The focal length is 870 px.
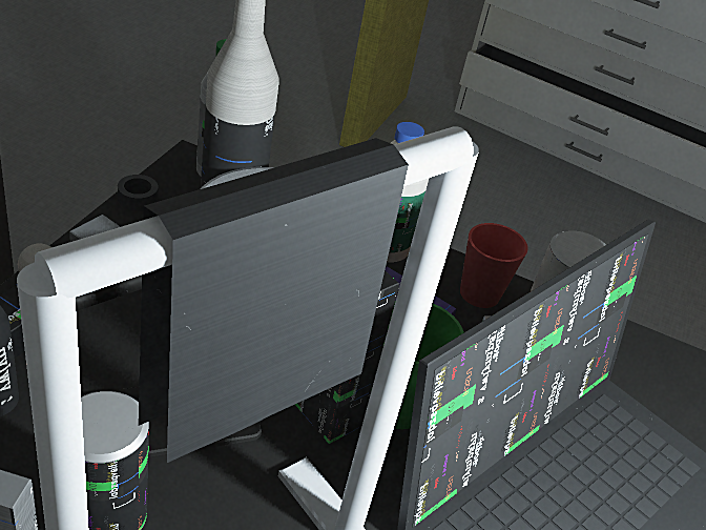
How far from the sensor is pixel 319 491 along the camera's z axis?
750 mm

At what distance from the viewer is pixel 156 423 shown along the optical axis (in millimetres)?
779

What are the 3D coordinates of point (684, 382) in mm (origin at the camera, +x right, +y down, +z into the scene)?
(355, 125, 949)

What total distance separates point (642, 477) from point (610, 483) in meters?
0.034

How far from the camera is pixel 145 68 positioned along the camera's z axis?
9.340 ft

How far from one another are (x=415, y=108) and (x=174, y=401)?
101.71 inches

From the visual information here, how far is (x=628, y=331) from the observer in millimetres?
996

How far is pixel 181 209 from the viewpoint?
0.376 meters

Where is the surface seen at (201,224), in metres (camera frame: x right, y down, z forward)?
(-0.066, -0.018, 0.375)

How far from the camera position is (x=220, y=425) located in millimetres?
471

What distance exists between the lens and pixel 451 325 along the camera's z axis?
81.1cm

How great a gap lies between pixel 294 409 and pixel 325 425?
0.143 ft

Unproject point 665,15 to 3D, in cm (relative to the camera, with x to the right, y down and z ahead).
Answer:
(82.1, -65.7, 232.8)

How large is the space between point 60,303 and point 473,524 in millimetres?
504

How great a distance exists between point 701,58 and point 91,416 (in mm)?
2190

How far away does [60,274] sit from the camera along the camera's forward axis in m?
0.344

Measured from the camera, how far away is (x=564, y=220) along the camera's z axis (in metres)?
2.574

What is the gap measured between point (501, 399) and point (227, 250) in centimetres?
41.2
